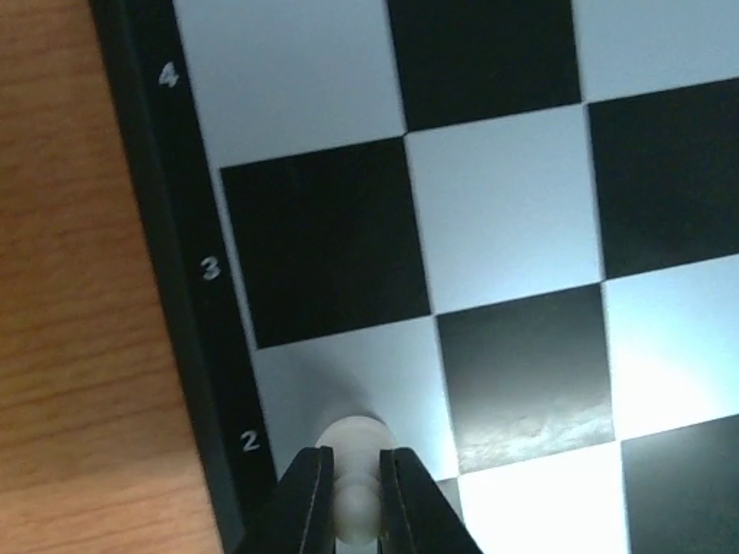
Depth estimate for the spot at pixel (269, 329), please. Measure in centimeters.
It's 9.8 centimeters away.

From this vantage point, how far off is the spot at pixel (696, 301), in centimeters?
Roughly 10.7 centimeters from the viewpoint.

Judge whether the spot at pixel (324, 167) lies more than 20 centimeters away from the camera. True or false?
False.

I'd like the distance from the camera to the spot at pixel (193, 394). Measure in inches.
Maybe 3.9 inches.

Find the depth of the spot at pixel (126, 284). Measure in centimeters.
Estimated at 10.9 centimeters.

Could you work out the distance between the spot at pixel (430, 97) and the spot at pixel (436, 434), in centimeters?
approx 6.0 centimeters

